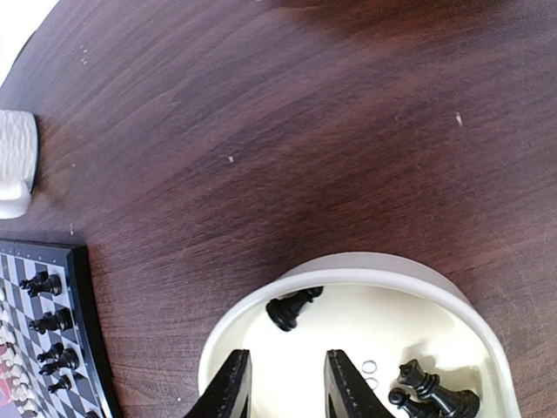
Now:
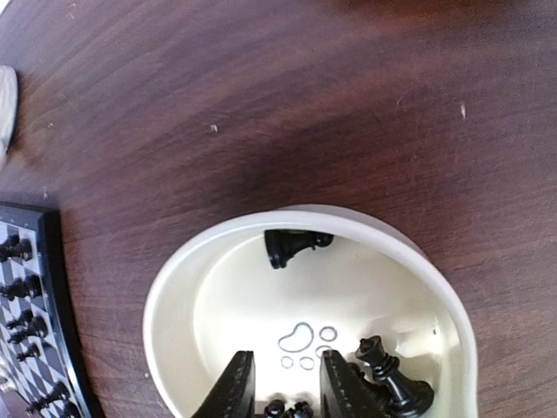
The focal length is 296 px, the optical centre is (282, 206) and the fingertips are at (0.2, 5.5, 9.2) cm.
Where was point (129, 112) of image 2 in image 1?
[149, 150]
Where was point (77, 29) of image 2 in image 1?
[92, 73]
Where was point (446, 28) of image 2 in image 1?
[433, 41]
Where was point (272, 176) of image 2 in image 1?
[288, 199]
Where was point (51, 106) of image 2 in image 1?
[72, 148]
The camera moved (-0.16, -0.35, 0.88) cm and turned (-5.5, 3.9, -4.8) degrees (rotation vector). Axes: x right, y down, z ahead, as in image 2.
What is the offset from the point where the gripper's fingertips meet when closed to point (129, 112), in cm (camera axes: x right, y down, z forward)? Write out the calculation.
Same point in image 1: (149, 150)
Lens distortion: too large to triangulate
Estimated depth ≈ 14.3 cm
Right of the camera ≈ -8.5 cm
Down from the camera ≈ -5.2 cm
Offset = (right, down, depth) - fingertips = (-8.5, -5.2, 14.3) - (0.2, 5.5, 9.2) = (-8.7, -10.7, 5.1) cm
Is that point where the fingertips would close? no
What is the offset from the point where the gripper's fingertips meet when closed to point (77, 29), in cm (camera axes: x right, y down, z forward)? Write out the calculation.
Same point in image 1: (92, 73)
Lens distortion: too large to triangulate
Estimated depth ≈ 15.6 cm
Right of the camera ≈ -15.4 cm
Down from the camera ≈ -13.3 cm
Offset = (right, down, depth) - fingertips = (-15.4, -13.3, 15.6) - (0.2, 5.5, 9.2) = (-15.6, -18.8, 6.4) cm
Is that point where the fingertips would close? no
